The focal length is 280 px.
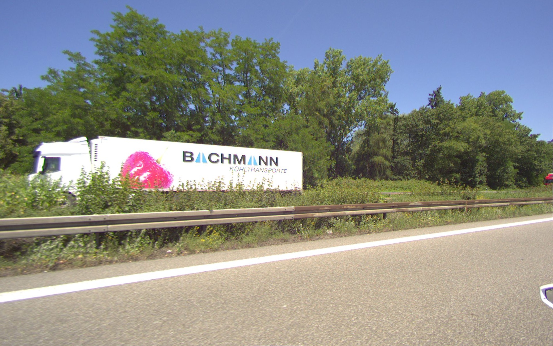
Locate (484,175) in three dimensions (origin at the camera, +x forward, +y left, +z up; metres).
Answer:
(64.16, -46.54, -0.02)

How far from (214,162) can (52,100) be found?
17.0m

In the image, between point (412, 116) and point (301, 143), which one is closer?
point (301, 143)

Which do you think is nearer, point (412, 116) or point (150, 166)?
point (150, 166)

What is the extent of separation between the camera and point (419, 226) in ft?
28.5

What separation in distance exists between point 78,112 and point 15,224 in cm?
2420

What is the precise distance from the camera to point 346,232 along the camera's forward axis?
24.4 ft

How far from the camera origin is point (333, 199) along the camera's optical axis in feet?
29.6

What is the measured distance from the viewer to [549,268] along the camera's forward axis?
4.86 m

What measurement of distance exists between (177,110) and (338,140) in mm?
36770

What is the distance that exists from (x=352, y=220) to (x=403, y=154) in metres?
54.2

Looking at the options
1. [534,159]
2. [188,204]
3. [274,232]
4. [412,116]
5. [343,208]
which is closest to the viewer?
[188,204]

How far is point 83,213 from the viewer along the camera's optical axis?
18.7 feet

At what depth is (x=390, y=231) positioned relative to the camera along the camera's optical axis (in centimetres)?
785

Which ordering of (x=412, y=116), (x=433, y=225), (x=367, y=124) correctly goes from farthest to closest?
(x=412, y=116)
(x=367, y=124)
(x=433, y=225)

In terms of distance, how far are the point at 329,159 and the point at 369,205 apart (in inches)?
1125

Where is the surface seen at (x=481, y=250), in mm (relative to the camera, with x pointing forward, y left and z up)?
(5930, -4245, -1522)

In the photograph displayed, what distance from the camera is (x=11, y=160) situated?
10886 millimetres

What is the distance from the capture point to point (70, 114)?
23904mm

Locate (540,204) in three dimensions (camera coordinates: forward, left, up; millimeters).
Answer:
(14613, -13493, -1444)

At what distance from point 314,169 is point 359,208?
14669 mm

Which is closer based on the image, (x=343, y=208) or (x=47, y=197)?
(x=47, y=197)

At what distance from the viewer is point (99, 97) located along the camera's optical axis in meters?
24.5
